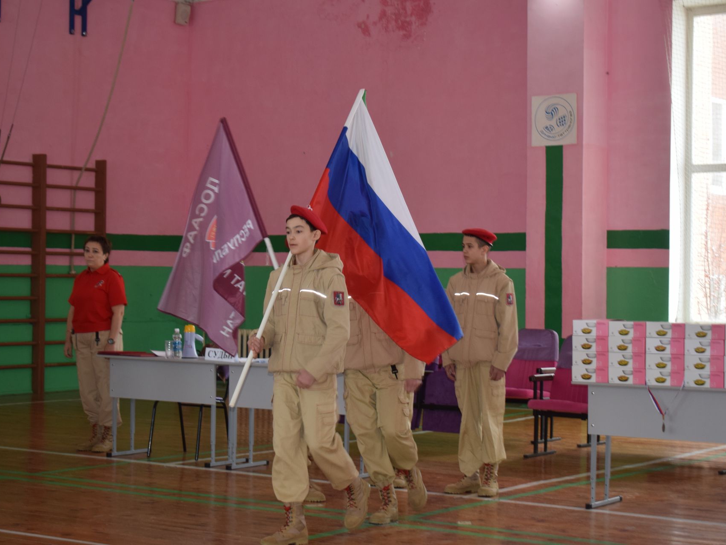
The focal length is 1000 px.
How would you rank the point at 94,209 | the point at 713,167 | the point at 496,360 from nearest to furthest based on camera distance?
the point at 496,360
the point at 713,167
the point at 94,209

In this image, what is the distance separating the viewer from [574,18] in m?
10.1

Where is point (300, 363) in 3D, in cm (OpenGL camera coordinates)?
(-29, -42, -460)

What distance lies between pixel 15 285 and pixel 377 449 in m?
7.60

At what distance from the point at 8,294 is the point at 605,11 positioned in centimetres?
726

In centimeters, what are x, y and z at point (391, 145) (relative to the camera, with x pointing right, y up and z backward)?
(33, 148, -1170)

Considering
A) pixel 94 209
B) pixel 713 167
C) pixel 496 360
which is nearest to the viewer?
pixel 496 360

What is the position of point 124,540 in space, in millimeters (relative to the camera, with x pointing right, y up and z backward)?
(-1120, -1256, -4705)

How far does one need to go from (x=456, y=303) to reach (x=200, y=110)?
311 inches

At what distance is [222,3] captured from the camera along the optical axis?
514 inches

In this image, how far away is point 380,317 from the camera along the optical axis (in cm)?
525

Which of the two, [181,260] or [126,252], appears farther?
[126,252]

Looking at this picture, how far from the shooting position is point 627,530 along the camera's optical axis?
16.3 feet

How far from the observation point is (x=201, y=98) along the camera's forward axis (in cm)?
1316

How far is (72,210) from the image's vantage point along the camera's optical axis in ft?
38.8

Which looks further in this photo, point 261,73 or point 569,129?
point 261,73

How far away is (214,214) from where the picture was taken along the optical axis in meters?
6.34

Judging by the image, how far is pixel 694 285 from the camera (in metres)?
10.2

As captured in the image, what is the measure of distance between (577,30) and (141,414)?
19.0 ft

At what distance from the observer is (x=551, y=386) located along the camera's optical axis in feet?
24.8

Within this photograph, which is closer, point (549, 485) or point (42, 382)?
point (549, 485)

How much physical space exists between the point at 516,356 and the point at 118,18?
22.5ft

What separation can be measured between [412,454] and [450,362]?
1064 millimetres
